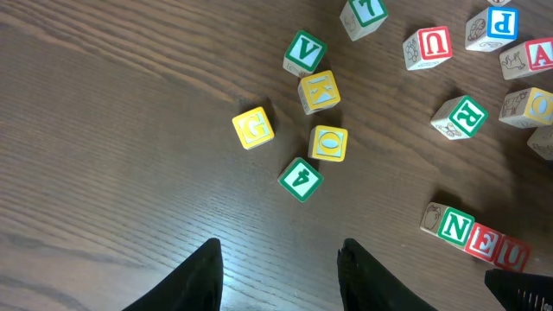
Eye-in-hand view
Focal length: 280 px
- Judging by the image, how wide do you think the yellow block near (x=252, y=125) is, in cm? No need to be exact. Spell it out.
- Three centimetres
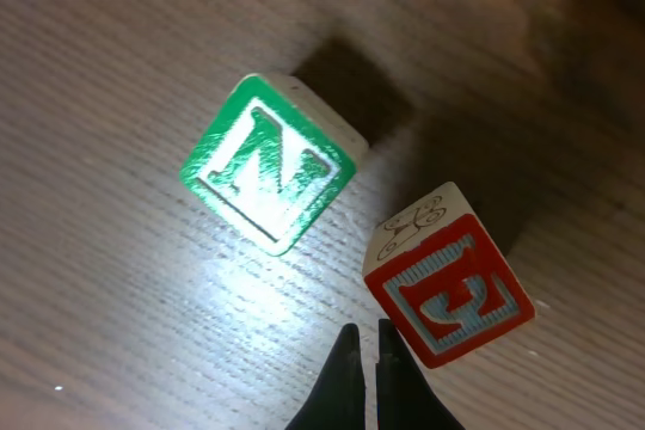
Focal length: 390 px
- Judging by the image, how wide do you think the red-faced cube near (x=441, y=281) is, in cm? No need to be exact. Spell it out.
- Three centimetres
